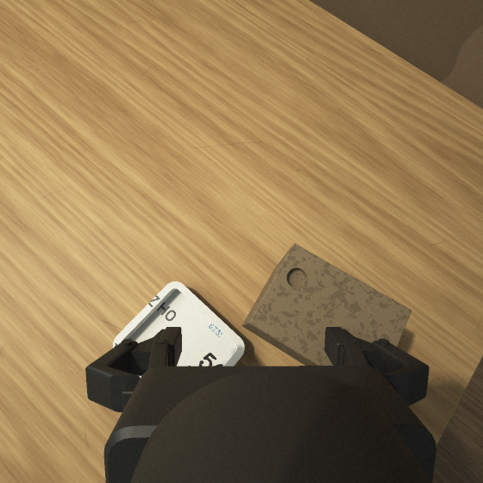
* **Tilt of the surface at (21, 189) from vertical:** 90 degrees
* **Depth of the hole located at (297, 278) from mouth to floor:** 4 mm
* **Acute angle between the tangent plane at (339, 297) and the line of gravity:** 90 degrees
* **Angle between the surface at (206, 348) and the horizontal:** 0 degrees
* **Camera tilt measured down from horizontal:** 72 degrees
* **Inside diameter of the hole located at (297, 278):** 13 mm
